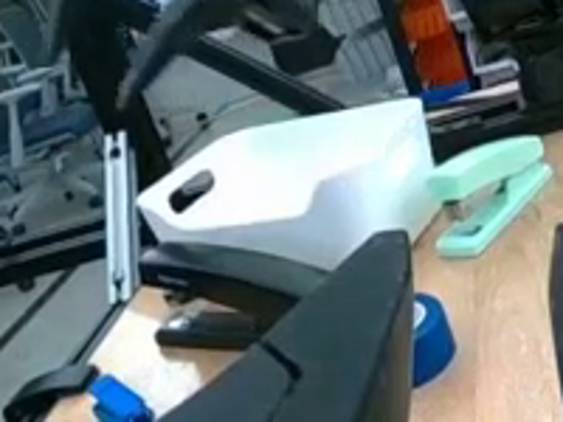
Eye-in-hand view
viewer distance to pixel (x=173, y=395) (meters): 0.57
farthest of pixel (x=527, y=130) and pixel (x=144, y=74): pixel (x=527, y=130)
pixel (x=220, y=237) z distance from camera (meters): 0.65
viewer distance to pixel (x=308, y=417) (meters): 0.06
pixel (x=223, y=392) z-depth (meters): 0.07
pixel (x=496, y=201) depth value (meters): 0.62
